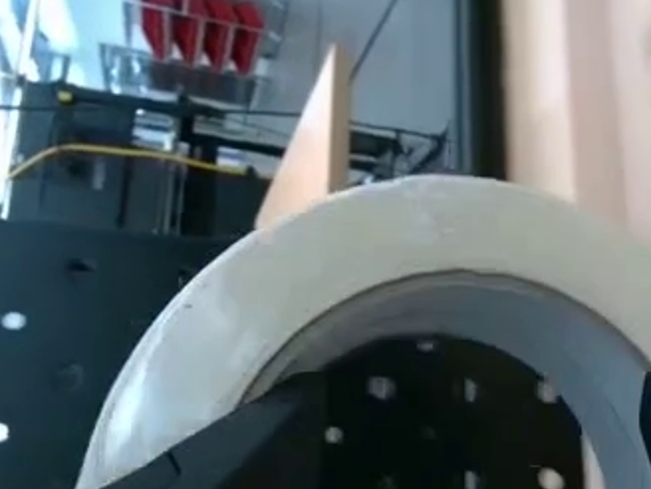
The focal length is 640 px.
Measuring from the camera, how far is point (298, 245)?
0.105 metres

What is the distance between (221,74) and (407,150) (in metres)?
2.467

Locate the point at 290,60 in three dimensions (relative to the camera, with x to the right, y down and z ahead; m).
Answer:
(-0.212, -1.236, 4.554)

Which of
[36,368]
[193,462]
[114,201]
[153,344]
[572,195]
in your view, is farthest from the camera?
[114,201]

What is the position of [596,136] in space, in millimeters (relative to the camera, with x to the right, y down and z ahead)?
(99, -40, 226)

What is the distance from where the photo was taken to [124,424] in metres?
0.098

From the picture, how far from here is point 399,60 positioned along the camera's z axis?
290.1cm

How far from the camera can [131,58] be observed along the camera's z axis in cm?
467.4

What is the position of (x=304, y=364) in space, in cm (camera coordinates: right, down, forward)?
(-0.3, 2.1, 11.1)

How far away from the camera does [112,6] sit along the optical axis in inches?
178.42

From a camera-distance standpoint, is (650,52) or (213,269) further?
(650,52)

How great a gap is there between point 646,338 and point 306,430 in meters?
0.057

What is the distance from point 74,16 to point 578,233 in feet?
16.072

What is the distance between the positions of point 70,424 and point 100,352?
1.7cm

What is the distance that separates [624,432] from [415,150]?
8.206 ft

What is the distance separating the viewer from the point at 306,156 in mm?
947

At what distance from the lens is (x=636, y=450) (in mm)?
108

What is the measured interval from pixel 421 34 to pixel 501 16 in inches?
97.29

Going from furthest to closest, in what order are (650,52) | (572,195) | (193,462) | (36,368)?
(572,195) > (650,52) > (36,368) > (193,462)

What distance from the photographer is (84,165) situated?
7.507 feet

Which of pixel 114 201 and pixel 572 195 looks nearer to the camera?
pixel 572 195

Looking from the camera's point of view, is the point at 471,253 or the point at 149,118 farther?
the point at 149,118

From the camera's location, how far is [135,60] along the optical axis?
184.14 inches
